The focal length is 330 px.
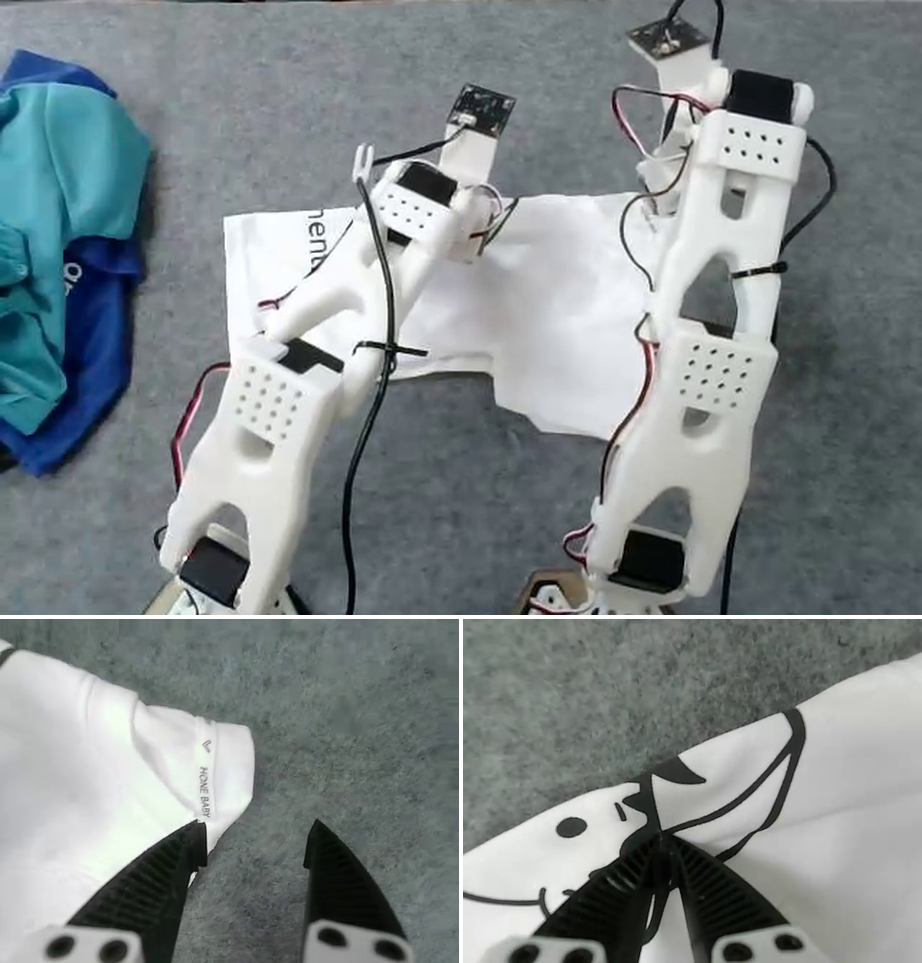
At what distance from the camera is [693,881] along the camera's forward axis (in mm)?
100

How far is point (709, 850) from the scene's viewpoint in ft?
0.386

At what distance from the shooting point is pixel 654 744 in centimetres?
11.1

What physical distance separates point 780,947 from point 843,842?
0.183 ft

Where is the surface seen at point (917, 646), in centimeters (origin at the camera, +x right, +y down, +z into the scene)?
(7.9, -4.8, 11.0)

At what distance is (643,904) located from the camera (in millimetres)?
102

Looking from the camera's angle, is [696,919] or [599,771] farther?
[599,771]

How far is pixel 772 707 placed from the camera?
111mm

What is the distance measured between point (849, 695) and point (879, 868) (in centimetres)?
6.2

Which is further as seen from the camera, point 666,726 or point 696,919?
point 666,726

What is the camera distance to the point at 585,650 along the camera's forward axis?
106 mm

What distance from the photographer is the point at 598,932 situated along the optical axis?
8.3cm

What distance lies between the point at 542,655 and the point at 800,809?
0.101 metres

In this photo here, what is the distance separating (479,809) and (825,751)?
11.9 centimetres

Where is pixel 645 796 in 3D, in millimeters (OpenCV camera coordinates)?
(-14, 2, 113)

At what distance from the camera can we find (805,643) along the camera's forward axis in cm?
10.8

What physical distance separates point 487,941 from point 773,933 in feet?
0.323

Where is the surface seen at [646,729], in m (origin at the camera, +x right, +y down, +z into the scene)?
(-0.013, -0.020, 0.110)

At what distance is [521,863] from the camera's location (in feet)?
0.367
